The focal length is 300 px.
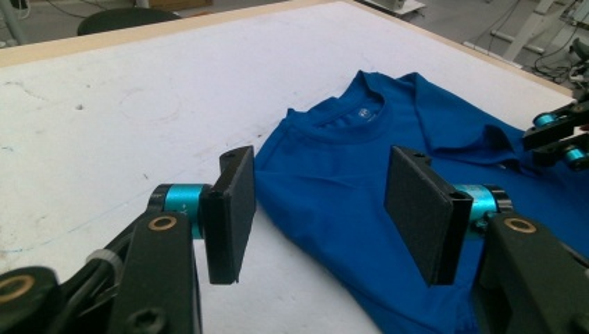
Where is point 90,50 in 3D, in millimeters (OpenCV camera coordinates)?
(-214, -122, 314)

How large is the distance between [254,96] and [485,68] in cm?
37.9

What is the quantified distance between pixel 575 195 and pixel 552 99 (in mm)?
227

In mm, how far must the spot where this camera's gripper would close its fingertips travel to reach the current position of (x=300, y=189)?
103

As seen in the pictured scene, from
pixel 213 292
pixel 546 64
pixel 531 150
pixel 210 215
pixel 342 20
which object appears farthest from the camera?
pixel 546 64

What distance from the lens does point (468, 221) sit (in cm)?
7.7

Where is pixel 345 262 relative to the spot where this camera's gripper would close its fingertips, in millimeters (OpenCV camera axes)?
(20, 55, 67)

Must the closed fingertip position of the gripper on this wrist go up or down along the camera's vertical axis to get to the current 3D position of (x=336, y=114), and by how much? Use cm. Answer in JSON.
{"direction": "up", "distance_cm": 5.3}

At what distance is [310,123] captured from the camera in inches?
10.87

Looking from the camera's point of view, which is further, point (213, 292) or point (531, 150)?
point (531, 150)

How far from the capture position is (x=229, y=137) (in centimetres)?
25.3

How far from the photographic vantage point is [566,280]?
0.177 ft

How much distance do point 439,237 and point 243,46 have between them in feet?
1.18

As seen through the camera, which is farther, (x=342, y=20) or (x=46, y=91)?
(x=342, y=20)

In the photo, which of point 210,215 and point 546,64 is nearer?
point 210,215

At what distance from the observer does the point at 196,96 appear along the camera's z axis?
0.938 feet

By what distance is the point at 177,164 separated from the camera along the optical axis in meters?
0.22

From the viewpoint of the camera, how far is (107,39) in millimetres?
346

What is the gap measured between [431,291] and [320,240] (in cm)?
7.2

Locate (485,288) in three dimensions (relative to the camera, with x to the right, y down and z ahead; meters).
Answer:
(0.045, 0.029, 0.071)

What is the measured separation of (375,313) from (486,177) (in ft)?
0.58

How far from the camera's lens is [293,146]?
9.87 inches

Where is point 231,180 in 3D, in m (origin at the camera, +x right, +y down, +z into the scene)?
(-0.018, 0.004, 0.085)

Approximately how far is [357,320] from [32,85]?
1.045ft

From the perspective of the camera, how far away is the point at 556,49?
2712 millimetres

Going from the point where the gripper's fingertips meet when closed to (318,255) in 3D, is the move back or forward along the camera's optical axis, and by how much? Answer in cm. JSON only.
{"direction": "forward", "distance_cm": 6.9}

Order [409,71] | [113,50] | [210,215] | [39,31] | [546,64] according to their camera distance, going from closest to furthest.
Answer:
[210,215] → [113,50] → [409,71] → [39,31] → [546,64]
